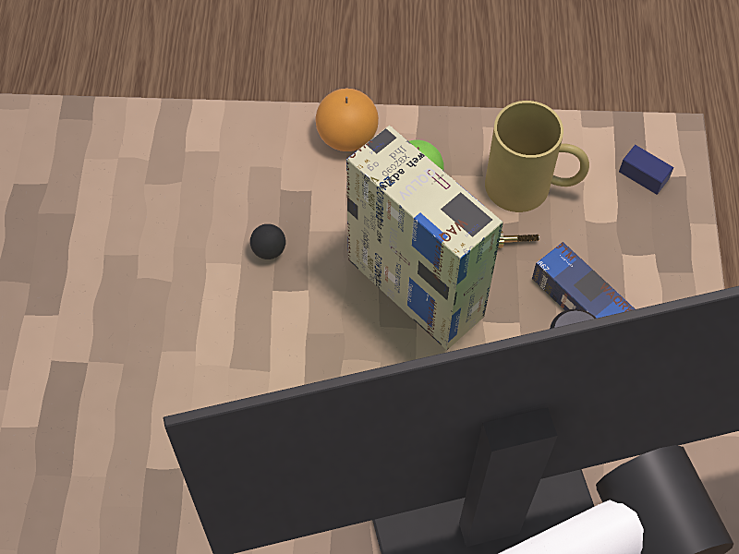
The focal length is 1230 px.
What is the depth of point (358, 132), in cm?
140.0
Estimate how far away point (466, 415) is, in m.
0.97
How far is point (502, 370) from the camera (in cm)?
90.5
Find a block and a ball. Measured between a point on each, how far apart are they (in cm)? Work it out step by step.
Block: at (646, 169), depth ~ 140.7 cm
Ball: at (268, 241), depth ~ 134.6 cm
Difference across the image ~ 43.6 cm
Depth difference = 140.7 - 134.6 = 6.1 cm
Straight-line distance = sqrt(difference across the image**2 + depth difference**2) = sqrt(43.6**2 + 6.1**2) = 44.0 cm
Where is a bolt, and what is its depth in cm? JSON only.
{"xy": [516, 238], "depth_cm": 137.9}
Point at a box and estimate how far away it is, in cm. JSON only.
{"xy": [420, 236], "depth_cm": 118.4}
